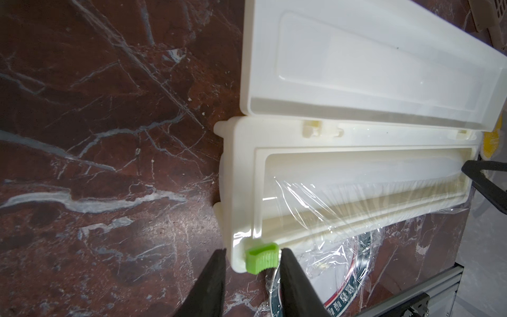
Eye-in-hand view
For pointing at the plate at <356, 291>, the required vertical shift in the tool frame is down.
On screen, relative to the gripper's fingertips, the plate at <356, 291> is lower.
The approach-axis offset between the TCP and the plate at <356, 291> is 10 centimetres.
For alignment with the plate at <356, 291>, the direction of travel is right.
